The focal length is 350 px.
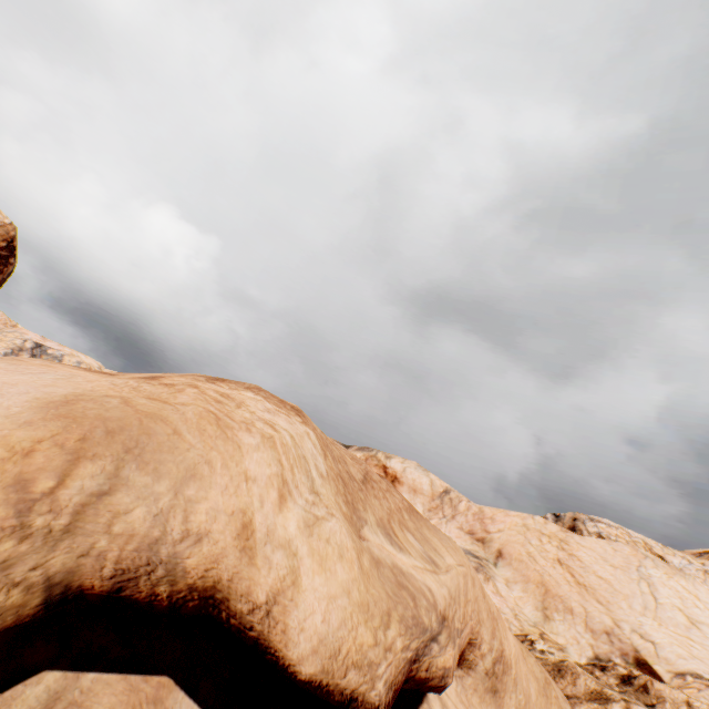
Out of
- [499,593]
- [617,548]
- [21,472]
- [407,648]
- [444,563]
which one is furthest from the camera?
[617,548]

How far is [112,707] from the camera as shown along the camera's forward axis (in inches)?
114

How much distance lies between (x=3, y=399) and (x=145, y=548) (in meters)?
1.71

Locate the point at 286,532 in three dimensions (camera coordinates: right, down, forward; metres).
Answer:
(-0.74, 1.94, 3.86)

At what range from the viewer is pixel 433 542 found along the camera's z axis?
22.4 feet

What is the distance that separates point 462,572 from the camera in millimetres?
6590

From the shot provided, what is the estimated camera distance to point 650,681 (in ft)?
35.1

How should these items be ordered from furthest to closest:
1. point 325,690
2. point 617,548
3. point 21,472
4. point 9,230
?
point 9,230
point 617,548
point 325,690
point 21,472

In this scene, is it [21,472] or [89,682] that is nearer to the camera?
[21,472]

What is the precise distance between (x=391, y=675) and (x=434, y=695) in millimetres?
3041

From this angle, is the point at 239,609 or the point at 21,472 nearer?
the point at 21,472

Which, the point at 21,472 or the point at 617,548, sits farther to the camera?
the point at 617,548

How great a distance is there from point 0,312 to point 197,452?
42.7m

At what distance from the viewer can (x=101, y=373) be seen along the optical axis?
4629 millimetres

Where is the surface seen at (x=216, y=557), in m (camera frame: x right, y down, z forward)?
(-1.27, 1.87, 3.27)

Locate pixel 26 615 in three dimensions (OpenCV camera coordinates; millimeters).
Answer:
(-2204, 1751, 2379)

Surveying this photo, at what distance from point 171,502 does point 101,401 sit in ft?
3.95

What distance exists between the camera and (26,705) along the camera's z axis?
2.63 meters

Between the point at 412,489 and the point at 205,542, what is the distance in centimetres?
2875

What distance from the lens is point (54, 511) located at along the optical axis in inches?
101

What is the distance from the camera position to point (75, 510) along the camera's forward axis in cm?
263

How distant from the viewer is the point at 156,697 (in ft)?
10.6

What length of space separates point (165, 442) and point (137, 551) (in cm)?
93
